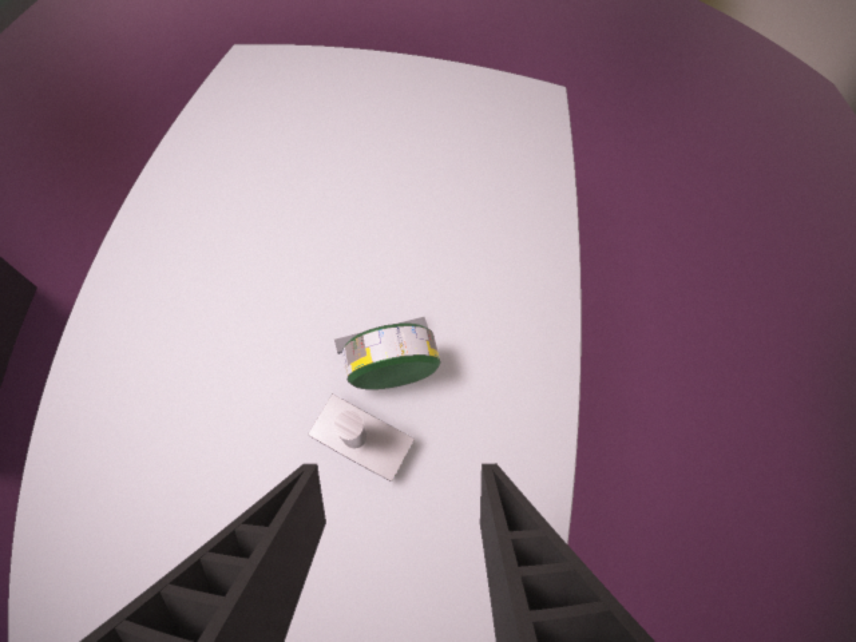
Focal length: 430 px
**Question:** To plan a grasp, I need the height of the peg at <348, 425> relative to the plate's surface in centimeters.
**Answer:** About 6 centimeters.

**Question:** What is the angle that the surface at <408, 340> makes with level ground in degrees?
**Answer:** About 19°.

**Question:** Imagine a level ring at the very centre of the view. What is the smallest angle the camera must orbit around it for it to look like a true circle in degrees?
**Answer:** About 24°.

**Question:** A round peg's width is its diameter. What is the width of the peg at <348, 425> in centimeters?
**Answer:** About 2 centimeters.

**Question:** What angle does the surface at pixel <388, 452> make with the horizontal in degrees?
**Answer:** About 0°.

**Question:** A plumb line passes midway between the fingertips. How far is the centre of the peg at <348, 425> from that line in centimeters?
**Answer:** About 6 centimeters.

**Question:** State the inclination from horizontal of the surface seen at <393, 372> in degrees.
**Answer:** About 90°.

